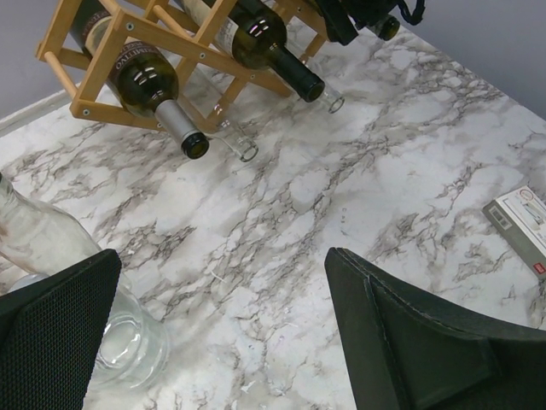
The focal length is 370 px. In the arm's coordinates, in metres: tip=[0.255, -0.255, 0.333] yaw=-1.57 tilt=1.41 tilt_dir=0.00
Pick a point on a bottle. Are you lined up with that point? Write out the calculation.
Bottle: pixel (142, 81)
Where the gripper would land, going straight down: (235, 368)
Error right in the image ~ -0.097 m
Error up in the image ~ 0.265 m
Image right, in the arm's axes = (cos(yaw), sin(yaw)) = (cos(-1.57), sin(-1.57)) = (0.001, -1.000)
Image up, in the arm's axes = (-sin(yaw), cos(yaw)) = (1.000, 0.001)
Move = error right * image right + error up * image up = -0.097 * (0.001, -1.000) + 0.265 * (1.000, 0.001) = (0.265, 0.097) m
Goal = tip + move = (0.255, -0.255) + (0.265, 0.097) = (0.520, -0.158) m
Distance to move = sqrt(0.265**2 + 0.097**2) = 0.282 m
Lined up (within 0.02 m)? 0.282 >= 0.02, so no
